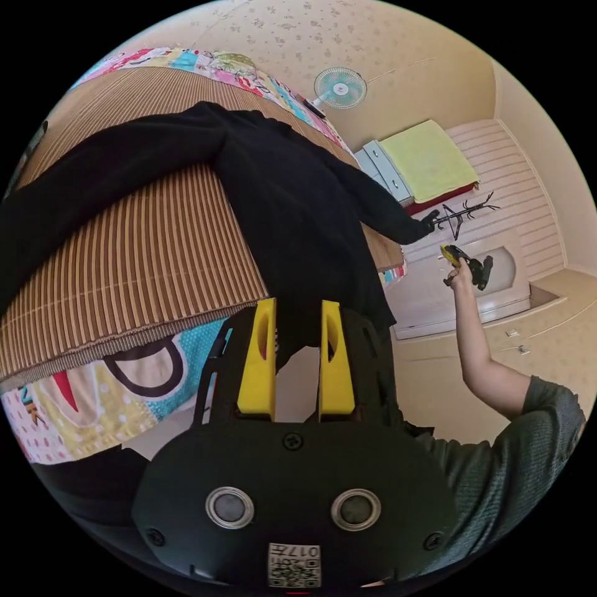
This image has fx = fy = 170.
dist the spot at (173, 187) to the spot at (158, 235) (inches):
3
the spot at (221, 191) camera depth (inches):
9
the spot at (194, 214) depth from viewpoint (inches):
8
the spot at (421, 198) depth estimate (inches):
69
